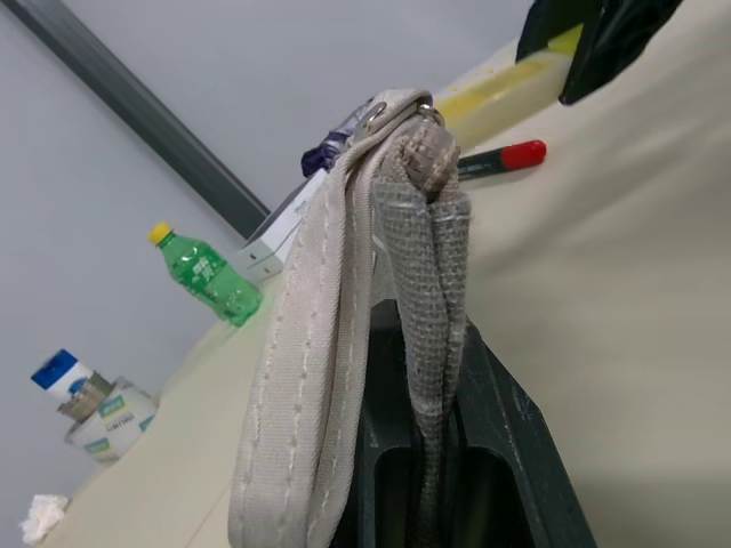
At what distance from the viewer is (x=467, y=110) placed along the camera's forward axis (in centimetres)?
17.5

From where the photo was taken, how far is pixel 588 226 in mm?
223

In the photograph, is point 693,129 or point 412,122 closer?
point 412,122

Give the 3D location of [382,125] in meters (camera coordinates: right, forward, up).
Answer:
(0.003, 0.069, 0.023)

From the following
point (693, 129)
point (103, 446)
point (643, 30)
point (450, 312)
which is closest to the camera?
point (450, 312)

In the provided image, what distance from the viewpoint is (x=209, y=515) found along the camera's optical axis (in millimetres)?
281

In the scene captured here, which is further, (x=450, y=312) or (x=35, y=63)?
(x=35, y=63)

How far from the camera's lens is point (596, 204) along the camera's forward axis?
0.232 meters

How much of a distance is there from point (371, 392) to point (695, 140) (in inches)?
9.07

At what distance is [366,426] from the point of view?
0.199 ft

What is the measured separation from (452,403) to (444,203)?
28 mm

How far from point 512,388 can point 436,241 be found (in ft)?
0.080

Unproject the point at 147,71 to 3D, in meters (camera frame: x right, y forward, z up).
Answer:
(-0.452, 0.942, 0.432)

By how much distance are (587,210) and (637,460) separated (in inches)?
5.62

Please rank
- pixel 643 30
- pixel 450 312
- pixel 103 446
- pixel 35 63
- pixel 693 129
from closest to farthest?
pixel 450 312
pixel 643 30
pixel 693 129
pixel 103 446
pixel 35 63

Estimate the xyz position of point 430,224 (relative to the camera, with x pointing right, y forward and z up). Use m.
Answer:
(0.009, 0.061, 0.007)

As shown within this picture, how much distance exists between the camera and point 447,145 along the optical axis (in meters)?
0.066

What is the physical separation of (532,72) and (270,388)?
170 millimetres

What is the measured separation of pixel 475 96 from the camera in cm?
17.6

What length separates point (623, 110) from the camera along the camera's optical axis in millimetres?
281

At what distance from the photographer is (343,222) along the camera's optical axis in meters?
0.064

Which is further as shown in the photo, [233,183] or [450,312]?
[233,183]
